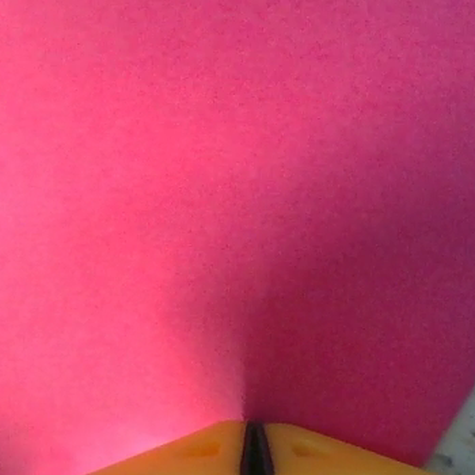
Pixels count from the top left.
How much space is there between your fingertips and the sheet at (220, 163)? 51 mm
